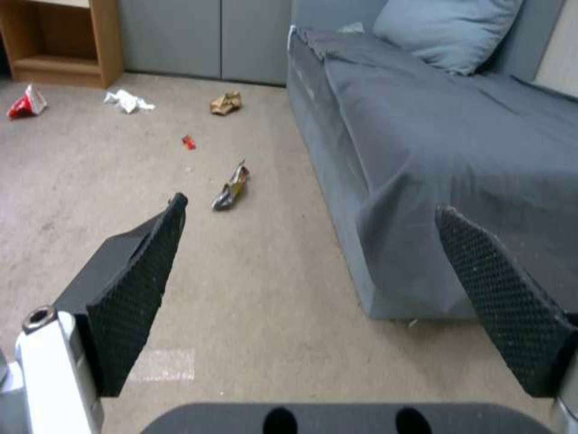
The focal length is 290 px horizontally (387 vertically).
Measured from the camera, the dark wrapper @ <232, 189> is 0.844 metres away.
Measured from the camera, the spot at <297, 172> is 1.032 metres away.
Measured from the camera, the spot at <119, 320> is 0.081 metres away.
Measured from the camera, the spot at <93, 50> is 1.486 metres away.
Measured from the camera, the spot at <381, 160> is 0.496 metres away.
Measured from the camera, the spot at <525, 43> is 0.982 metres away.
